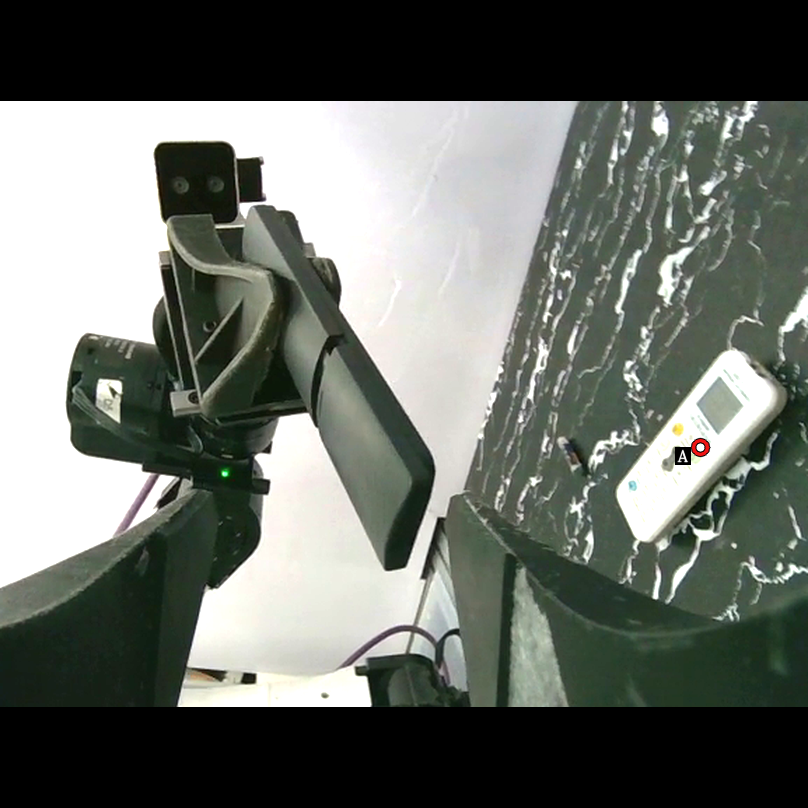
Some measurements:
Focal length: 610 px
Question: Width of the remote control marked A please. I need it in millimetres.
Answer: 46

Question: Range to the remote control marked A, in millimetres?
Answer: 360

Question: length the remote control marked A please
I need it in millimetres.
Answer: 132

